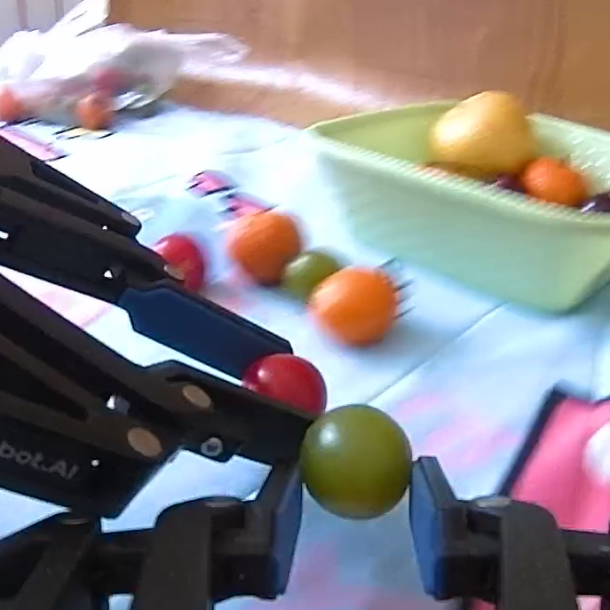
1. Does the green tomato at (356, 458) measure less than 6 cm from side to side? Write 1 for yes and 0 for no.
1
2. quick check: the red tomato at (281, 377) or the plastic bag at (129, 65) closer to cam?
The red tomato is closer to the camera.
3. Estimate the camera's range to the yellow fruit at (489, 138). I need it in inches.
Somewhere near 14.1 in.
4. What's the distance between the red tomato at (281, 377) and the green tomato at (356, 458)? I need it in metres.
They're about 0.048 m apart.
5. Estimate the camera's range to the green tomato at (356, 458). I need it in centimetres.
Maybe 13.5 cm.
